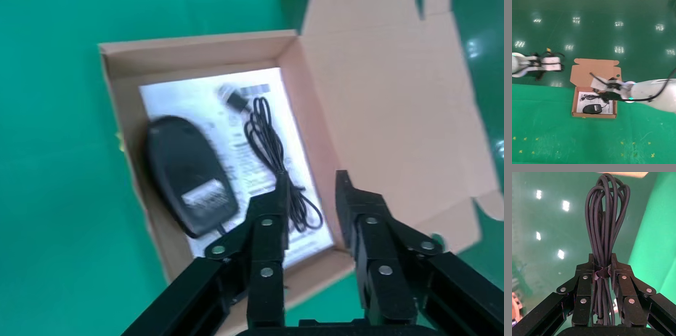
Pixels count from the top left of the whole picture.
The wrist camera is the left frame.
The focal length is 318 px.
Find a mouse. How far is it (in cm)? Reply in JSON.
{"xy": [187, 175], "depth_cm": 27.0}
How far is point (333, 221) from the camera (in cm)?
34.4
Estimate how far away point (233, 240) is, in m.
0.101
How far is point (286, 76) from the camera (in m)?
0.347
